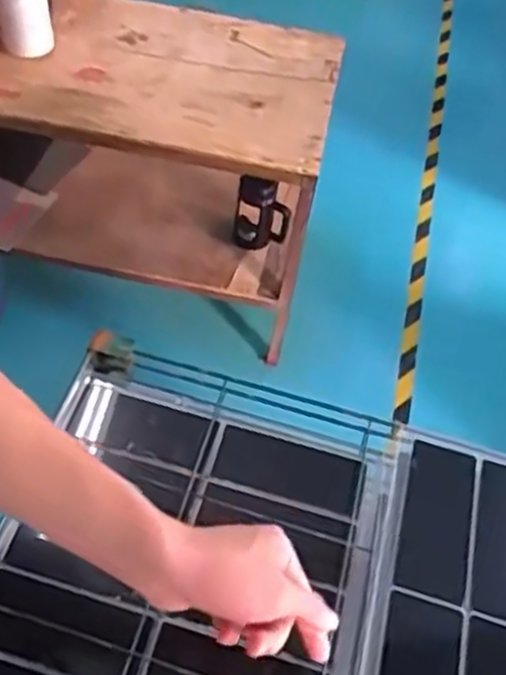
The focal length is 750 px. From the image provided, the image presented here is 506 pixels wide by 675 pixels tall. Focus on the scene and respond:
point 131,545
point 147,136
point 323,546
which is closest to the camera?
point 131,545

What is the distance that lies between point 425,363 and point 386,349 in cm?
36.5

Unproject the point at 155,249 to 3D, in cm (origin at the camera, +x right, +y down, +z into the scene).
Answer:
(-23.9, -21.7, 182.9)

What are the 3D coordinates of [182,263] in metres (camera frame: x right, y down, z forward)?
(-0.171, -0.181, 1.813)

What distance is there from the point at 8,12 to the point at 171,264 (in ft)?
2.188

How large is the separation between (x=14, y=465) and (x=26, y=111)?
1.124 meters

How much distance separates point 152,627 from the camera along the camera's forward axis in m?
0.592

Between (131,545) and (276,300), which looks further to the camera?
(276,300)

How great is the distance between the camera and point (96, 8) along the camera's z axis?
170.2 cm

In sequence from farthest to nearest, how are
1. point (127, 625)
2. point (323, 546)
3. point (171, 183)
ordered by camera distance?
point (171, 183)
point (323, 546)
point (127, 625)

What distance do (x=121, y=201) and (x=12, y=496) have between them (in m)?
1.452

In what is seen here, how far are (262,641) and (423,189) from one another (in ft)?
6.436

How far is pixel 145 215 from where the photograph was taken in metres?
1.824

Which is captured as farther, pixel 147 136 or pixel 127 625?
pixel 147 136

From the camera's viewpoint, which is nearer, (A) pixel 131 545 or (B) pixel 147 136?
(A) pixel 131 545

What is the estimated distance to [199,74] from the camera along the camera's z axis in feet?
5.242

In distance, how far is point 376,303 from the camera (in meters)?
2.031

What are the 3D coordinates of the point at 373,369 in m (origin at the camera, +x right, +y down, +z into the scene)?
(0.298, 0.077, 1.896)

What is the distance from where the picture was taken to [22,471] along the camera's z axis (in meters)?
0.463

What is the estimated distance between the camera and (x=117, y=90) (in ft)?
5.028

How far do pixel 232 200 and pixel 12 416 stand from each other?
4.413 feet

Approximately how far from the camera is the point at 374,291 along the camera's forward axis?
2065 mm

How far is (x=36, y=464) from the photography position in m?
0.465
